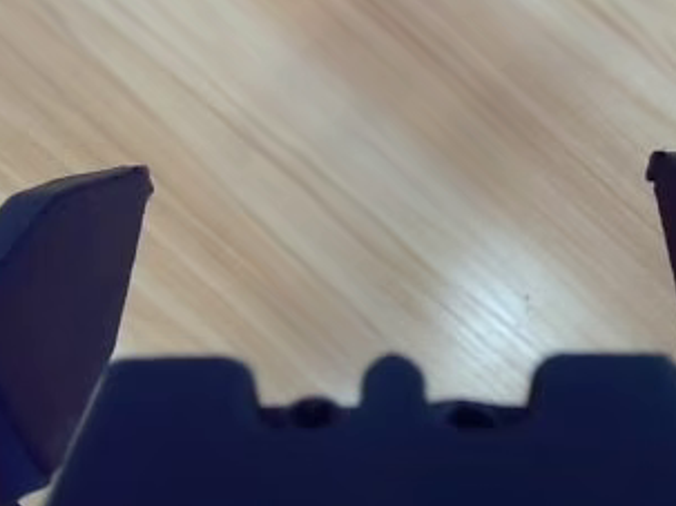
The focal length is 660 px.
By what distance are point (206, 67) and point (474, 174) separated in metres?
0.13

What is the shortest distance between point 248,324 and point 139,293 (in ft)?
0.17

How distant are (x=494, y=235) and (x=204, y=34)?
0.537ft

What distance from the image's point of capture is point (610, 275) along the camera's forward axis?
29.0cm

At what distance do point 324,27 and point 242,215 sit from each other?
95 mm

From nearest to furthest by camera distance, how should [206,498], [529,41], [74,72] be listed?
[206,498], [529,41], [74,72]

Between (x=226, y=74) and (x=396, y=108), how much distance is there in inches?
3.17

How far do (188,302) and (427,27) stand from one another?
168 mm

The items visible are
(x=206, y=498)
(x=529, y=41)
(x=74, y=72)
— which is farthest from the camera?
(x=74, y=72)

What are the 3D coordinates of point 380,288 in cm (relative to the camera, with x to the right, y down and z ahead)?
(2.0, 1.6, 30.5)

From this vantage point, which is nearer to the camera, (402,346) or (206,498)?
(206,498)

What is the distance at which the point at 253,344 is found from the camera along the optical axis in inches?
12.34

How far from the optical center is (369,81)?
30.1 cm

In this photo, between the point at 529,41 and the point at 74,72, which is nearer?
the point at 529,41

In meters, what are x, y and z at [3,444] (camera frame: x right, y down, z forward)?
(-0.041, 0.023, 0.087)

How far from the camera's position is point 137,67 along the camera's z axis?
1.035ft

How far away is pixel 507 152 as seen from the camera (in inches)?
11.57

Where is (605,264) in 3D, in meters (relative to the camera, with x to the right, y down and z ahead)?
(0.121, 0.005, 0.290)

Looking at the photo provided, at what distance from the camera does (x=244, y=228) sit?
312 millimetres

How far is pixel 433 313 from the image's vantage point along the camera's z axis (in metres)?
0.30

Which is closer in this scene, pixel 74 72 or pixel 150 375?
pixel 150 375

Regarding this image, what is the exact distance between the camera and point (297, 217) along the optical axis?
30.8 centimetres

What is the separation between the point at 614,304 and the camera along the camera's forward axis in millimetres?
290
